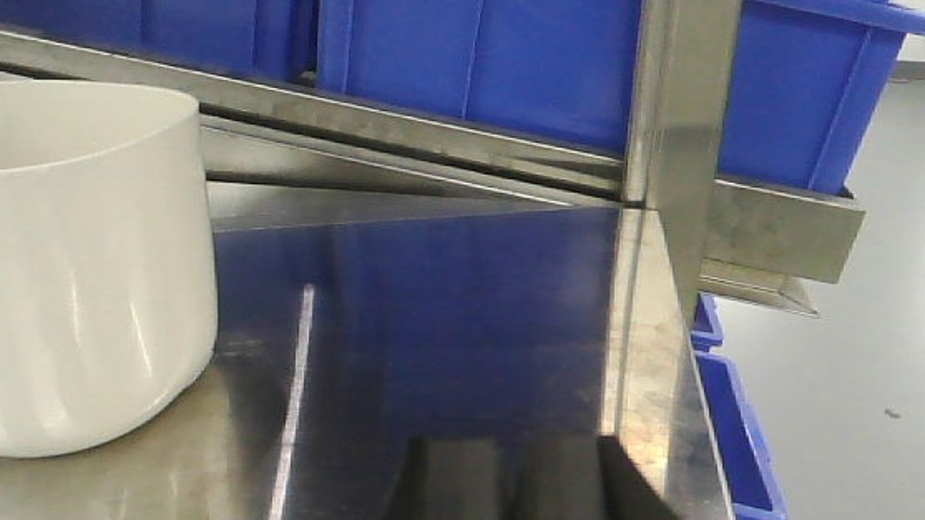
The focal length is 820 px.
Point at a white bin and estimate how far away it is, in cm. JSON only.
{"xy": [80, 268], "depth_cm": 29.1}
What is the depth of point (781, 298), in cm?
71.8
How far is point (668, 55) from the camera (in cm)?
56.2
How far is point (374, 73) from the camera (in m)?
0.650
